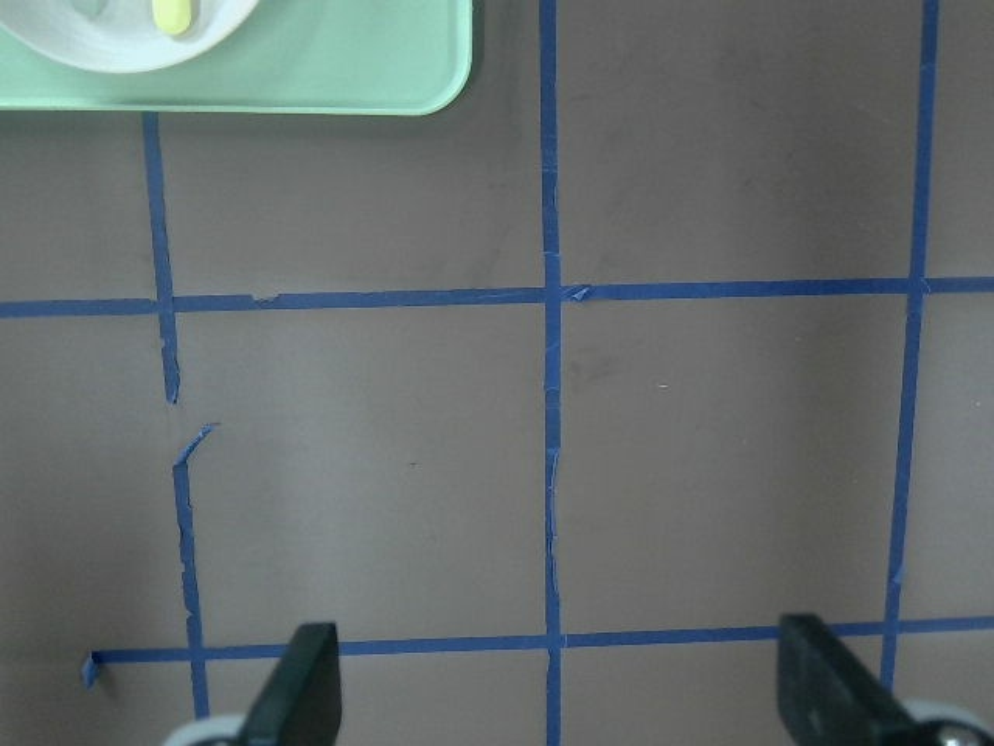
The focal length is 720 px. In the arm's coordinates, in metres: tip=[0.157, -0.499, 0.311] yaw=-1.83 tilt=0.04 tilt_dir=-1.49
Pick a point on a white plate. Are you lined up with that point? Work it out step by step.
White plate: at (118, 39)
Going straight down, the gripper lands at: (505, 420)
Gap right in the image ~ -0.222 m
Gap up in the image ~ 0.238 m
Image right, in the arm's axes = (cos(yaw), sin(yaw)) = (cos(-1.83), sin(-1.83)) = (-0.256, -0.967)
Image up, in the arm's axes = (-sin(yaw), cos(yaw)) = (0.967, -0.256)
Move = gap right * image right + gap up * image up = -0.222 * (-0.256, -0.967) + 0.238 * (0.967, -0.256) = (0.287, 0.154) m
Target = tip + move = (0.157, -0.499) + (0.287, 0.154) = (0.444, -0.345) m
Distance to move = sqrt(0.287**2 + 0.154**2) = 0.326 m
Lined up (within 0.02 m)? 0.326 >= 0.02, so no
